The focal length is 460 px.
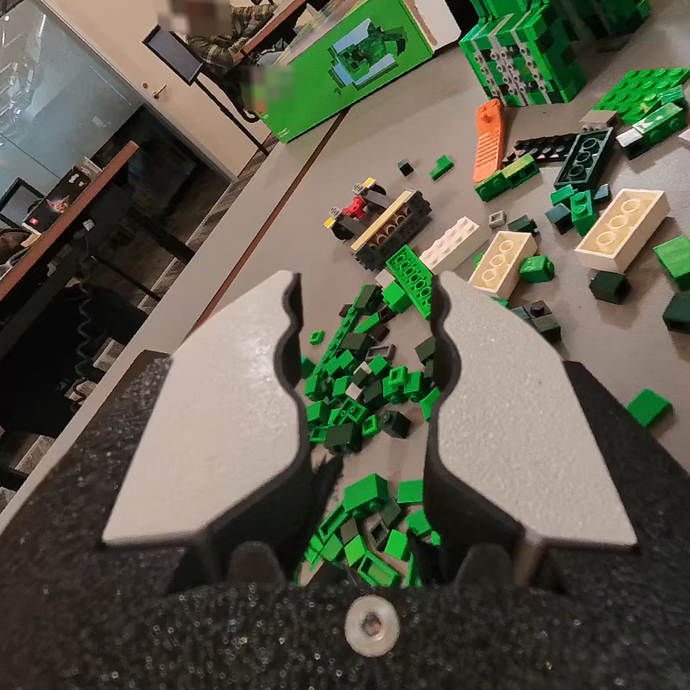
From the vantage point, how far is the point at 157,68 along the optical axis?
3665 mm

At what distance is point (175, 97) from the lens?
3766mm

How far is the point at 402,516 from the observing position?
0.559ft

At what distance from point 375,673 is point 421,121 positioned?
15.12 inches

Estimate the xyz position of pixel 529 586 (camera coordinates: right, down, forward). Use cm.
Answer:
(2.7, 3.4, 6.8)

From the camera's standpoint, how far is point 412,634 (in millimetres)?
51

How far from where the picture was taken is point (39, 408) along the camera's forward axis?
1.716 metres

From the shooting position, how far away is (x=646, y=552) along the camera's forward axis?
0.200 ft

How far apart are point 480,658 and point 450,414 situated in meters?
0.038

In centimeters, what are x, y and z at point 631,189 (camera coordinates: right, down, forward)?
(11.0, -6.0, 16.3)

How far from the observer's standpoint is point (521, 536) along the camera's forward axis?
6.4 cm

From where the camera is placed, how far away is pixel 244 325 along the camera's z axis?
0.340 feet

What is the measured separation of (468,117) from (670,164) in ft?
0.552

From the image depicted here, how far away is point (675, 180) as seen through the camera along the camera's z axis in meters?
0.166

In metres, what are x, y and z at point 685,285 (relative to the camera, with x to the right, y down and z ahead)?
(0.110, -0.020, 0.140)
